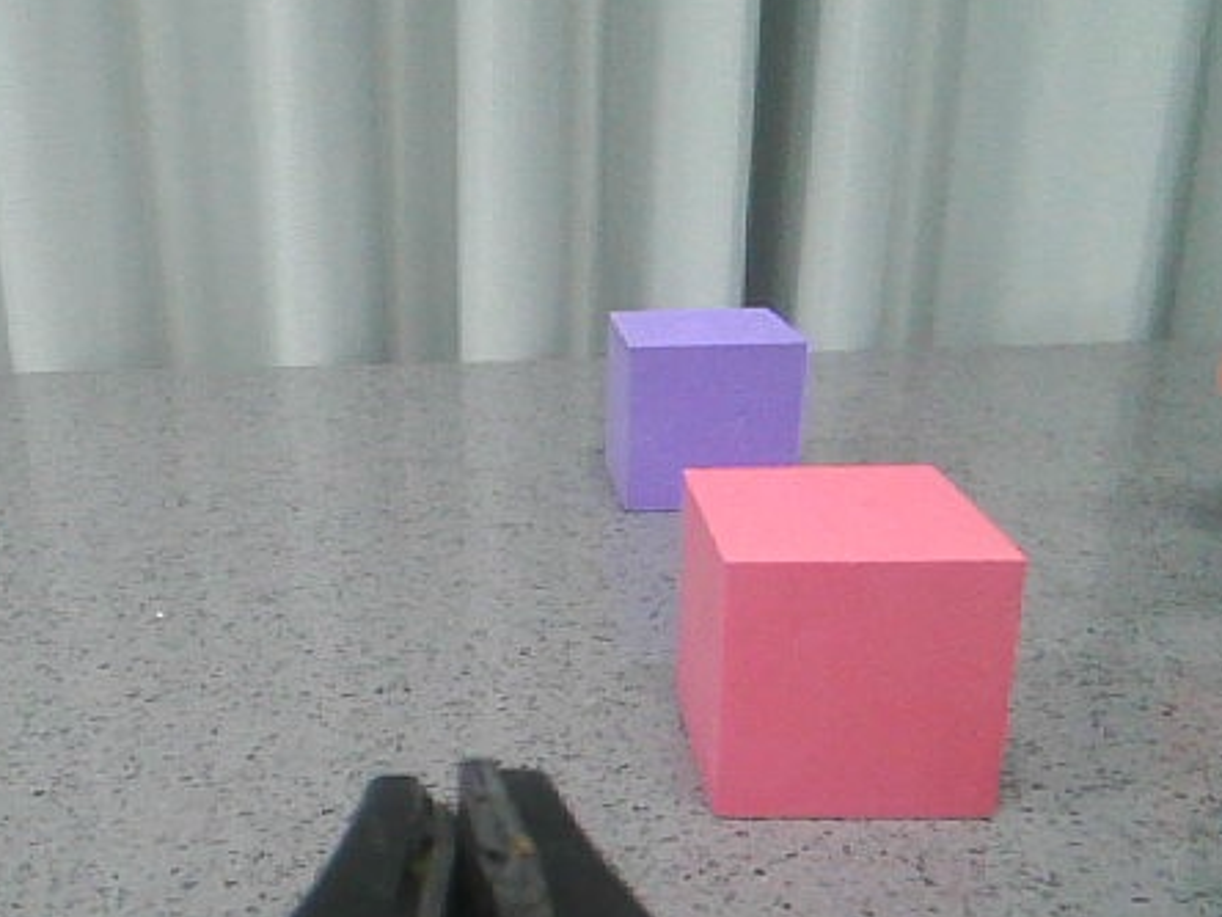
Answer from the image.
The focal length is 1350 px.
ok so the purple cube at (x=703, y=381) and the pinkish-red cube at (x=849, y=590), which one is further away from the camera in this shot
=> The purple cube.
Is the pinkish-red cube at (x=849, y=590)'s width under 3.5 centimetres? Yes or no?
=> No.
